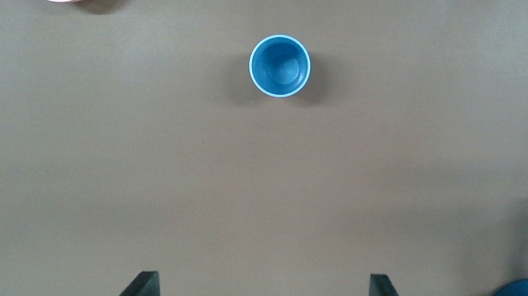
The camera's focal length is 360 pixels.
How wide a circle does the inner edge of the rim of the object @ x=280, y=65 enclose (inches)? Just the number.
3
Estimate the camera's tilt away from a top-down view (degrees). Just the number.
12
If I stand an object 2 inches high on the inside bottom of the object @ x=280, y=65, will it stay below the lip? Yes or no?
yes
